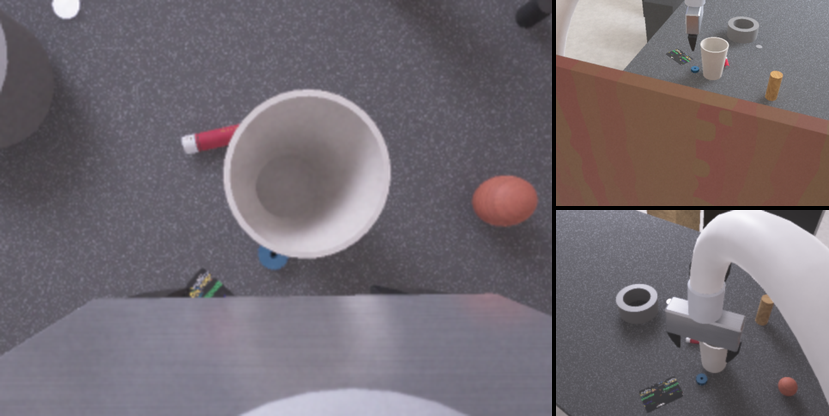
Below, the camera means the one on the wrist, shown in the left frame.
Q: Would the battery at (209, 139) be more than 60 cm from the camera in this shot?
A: no
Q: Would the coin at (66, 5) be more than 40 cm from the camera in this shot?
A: no
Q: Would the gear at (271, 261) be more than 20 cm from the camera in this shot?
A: yes
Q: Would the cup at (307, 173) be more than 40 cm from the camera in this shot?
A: no
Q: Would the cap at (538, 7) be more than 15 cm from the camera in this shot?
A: yes
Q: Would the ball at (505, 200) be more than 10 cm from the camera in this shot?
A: yes
